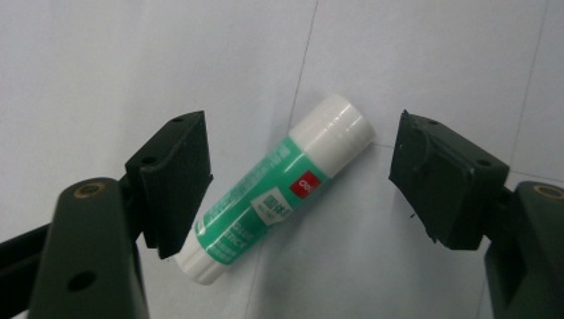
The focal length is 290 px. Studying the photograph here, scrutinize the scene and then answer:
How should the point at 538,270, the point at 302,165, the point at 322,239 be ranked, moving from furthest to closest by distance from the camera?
the point at 322,239
the point at 302,165
the point at 538,270

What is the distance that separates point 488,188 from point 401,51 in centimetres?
7.8

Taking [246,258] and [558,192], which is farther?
[246,258]

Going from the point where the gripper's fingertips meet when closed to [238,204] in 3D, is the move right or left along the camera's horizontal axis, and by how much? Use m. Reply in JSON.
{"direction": "left", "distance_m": 0.022}

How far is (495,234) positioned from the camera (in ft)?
0.240

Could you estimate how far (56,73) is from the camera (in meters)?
0.174

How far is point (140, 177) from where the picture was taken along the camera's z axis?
73 millimetres

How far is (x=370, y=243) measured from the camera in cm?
12.8

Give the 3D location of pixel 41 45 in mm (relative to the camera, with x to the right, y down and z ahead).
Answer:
(-149, -71, 178)

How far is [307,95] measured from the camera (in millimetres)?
137

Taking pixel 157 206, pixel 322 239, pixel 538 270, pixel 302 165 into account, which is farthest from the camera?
pixel 322 239

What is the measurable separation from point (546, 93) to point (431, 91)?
0.136 feet

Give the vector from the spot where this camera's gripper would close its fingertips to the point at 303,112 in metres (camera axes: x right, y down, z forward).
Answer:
(0.006, -0.018, 0.029)

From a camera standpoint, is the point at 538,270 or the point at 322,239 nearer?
the point at 538,270

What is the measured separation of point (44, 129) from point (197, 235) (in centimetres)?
13.1

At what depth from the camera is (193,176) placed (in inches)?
3.67

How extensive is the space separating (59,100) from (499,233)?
8.69 inches

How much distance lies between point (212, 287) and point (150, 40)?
0.137m

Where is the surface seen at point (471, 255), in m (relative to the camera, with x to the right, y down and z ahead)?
(0.078, 0.040, 0.118)

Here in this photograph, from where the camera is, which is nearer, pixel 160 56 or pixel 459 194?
pixel 459 194

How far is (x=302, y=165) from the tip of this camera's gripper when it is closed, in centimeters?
0.9

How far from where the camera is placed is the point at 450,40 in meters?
0.123

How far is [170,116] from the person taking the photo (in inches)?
6.06

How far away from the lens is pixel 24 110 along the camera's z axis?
178mm

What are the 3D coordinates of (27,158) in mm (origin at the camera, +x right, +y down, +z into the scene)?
(-157, -1, 176)

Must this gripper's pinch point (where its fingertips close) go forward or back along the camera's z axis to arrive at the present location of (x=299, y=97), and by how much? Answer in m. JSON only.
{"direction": "forward", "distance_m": 0.030}

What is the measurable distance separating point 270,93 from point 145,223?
8.6 centimetres
